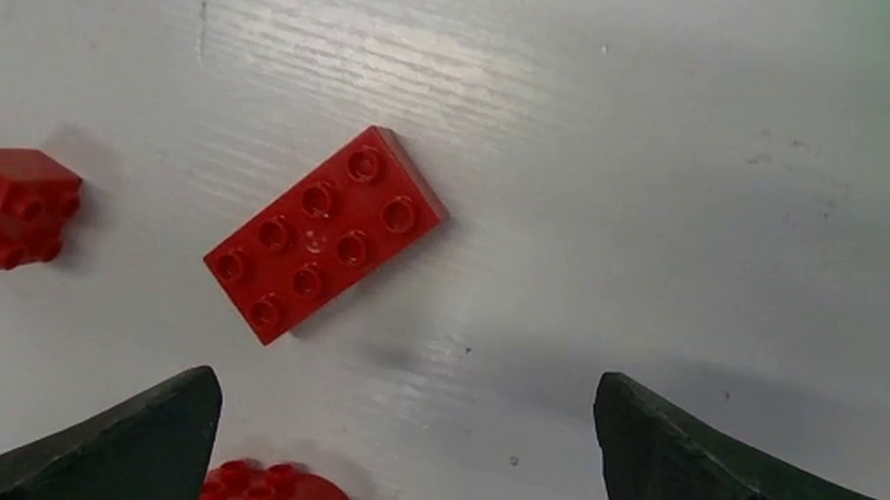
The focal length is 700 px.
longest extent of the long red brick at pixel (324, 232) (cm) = 6.4
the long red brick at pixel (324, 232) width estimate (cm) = 3.1
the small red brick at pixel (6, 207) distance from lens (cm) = 19.3
